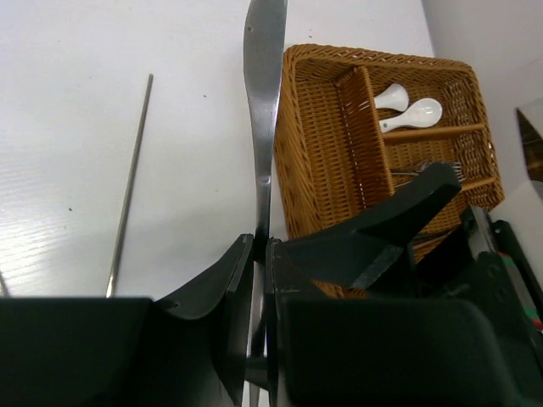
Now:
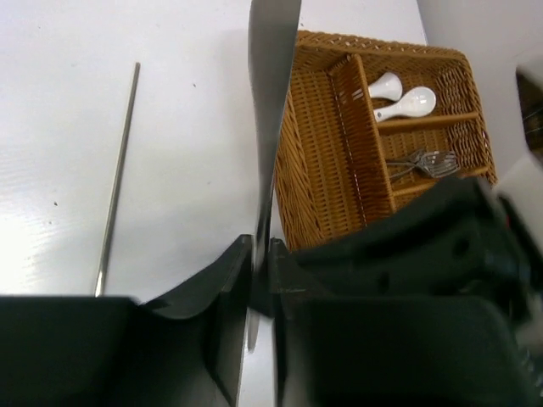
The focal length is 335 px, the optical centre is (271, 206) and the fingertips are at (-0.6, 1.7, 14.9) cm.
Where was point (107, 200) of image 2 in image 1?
[119, 206]
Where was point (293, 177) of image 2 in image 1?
[299, 186]
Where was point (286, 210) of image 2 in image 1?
[291, 217]
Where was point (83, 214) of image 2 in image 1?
[96, 219]
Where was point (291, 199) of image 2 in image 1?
[296, 207]
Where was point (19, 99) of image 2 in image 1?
[38, 109]
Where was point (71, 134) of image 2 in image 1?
[87, 142]
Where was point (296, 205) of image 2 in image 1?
[301, 214]
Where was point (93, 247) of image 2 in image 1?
[105, 250]
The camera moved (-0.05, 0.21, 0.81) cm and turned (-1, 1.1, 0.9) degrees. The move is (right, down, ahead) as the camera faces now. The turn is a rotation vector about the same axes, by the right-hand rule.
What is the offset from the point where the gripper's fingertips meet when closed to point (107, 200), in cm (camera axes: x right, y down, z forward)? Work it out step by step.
Same point in image 1: (119, 206)
Lens distortion: small
Without the rotation = (119, 206) rotated by (1, -1.1, -0.9) degrees = (111, 203)
Parallax in x = 111 - 107 = 4 px, too small to triangulate
Depth by eye ~ 27.5 cm
Right of the camera = (x - centre x) * depth / focal length = (107 - 271) * 27.5 / 335 = -13.5 cm
Down from the camera = (y - centre y) * depth / focal length = (200 - 206) * 27.5 / 335 = -0.5 cm
From the fingertips = (right, down, depth) - fingertips = (-13.5, -0.5, 27.5) - (-0.6, 1.7, 14.9) = (-12.9, -2.2, 12.6) cm
Between the fingers? no
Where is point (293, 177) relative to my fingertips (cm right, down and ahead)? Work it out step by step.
Same point in image 1: (299, 186)
Lens distortion: small
Without the rotation = (299, 186) rotated by (1, -1.1, -0.9) degrees = (292, 180)
Parallax in y = 180 - 177 = 3 px, too small to triangulate
Depth by eye ~ 31.2 cm
Right of the camera = (x - centre x) * depth / focal length = (293 - 271) * 31.2 / 335 = 2.0 cm
Down from the camera = (y - centre y) * depth / focal length = (177 - 206) * 31.2 / 335 = -2.7 cm
From the fingertips = (right, down, depth) - fingertips = (2.0, -2.7, 31.2) - (-0.6, 1.7, 14.9) = (2.6, -4.4, 16.3) cm
Between the fingers? no
